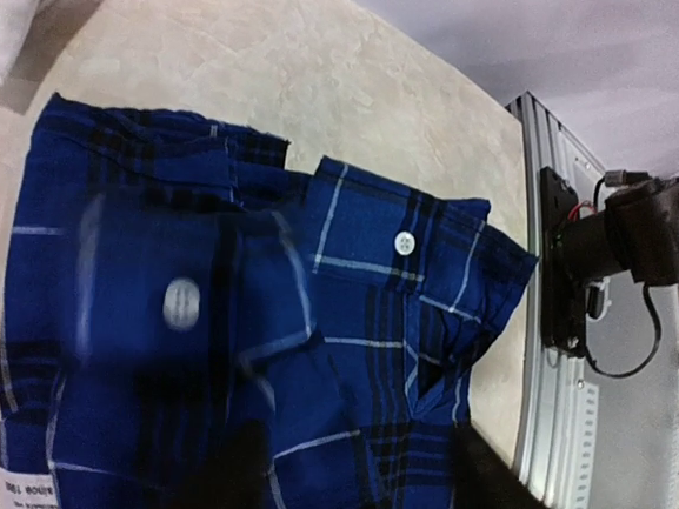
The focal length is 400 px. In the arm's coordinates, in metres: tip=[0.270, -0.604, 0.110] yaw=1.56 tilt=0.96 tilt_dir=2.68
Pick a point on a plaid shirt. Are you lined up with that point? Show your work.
Plaid shirt: at (341, 340)
Spot straight below the gripper: (243, 413)
Error right in the image ≈ 0.043 m
Error up in the image ≈ 0.038 m
Image right, in the arm's axes = (cos(yaw), sin(yaw)) = (cos(1.56), sin(1.56)) = (0.011, 1.000)
Image up, in the arm's axes = (-sin(yaw), cos(yaw)) = (-1.000, 0.011)
Move = error right · image right + error up · image up = 0.043 · (0.011, 1.000) + 0.038 · (-1.000, 0.011) = (-0.038, 0.043) m
Target = tip + move = (0.270, -0.604) + (-0.038, 0.043) = (0.232, -0.561) m
Distance to move = √((-0.038)² + 0.043²) = 0.057 m
Lined up (within 0.02 m)? 0.057 ≥ 0.02, so no
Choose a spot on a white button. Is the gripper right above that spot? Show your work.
White button: at (182, 293)
Spot straight below the gripper: (243, 413)
Error right in the image ≈ -0.038 m
Error up in the image ≈ 0.048 m
Image right, in the arm's axes = (cos(yaw), sin(yaw)) = (cos(1.56), sin(1.56)) = (0.011, 1.000)
Image up, in the arm's axes = (-sin(yaw), cos(yaw)) = (-1.000, 0.011)
Move = error right · image right + error up · image up = -0.038 · (0.011, 1.000) + 0.048 · (-1.000, 0.011) = (-0.048, -0.037) m
Target = tip + move = (0.270, -0.604) + (-0.048, -0.037) = (0.222, -0.641) m
Distance to move = √((-0.048)² + (-0.037)²) = 0.061 m
Lined up (within 0.02 m)? 0.061 ≥ 0.02, so no
